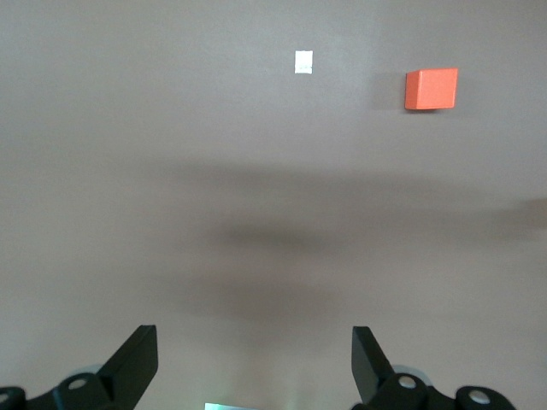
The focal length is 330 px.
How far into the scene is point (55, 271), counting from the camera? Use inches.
22.6 in
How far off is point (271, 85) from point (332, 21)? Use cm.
11.7 cm
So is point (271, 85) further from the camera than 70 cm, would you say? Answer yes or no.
no
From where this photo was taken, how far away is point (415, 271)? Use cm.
55.5 cm
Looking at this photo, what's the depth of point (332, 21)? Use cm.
44.7 cm
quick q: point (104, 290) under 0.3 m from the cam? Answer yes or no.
no
